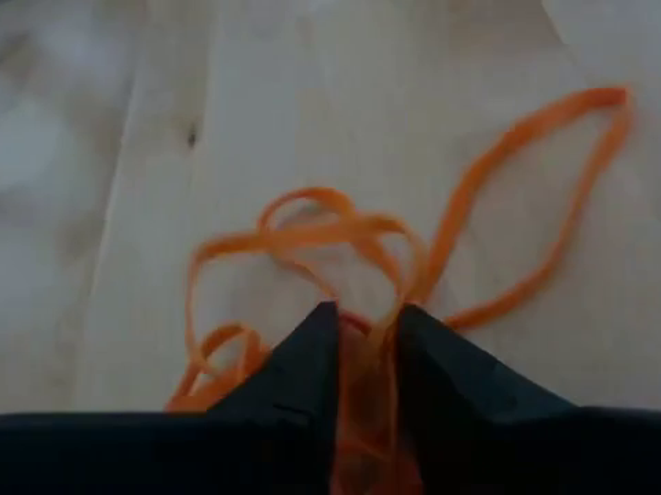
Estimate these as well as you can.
Is the camera closer to the point at x=200, y=415 than to the point at x=43, y=348?
Options: Yes | No
Yes

Is the point at x=322, y=138 farther from the camera than the point at x=205, y=87, or is it the other way around?
Options: the point at x=205, y=87 | the point at x=322, y=138
the point at x=205, y=87

Estimate how far from the lens the point at x=142, y=87 is.
Options: 139 millimeters | 212 millimeters | 324 millimeters
212 millimeters

Looking at this photo, what's the depth of the point at x=61, y=65?
Options: 255 millimeters | 140 millimeters
255 millimeters

Now find how far the point at x=43, y=348 is from the point at x=321, y=73.
Options: 46 millimeters | 142 millimeters | 249 millimeters | 81 millimeters
142 millimeters

how far between the point at x=322, y=138 and the point at x=142, y=87
Options: 112 millimeters | 183 millimeters | 300 millimeters | 68 millimeters
112 millimeters

I'd like the distance from the camera to the point at x=321, y=73.
Options: 39 millimeters | 63 millimeters | 104 millimeters | 170 millimeters
170 millimeters

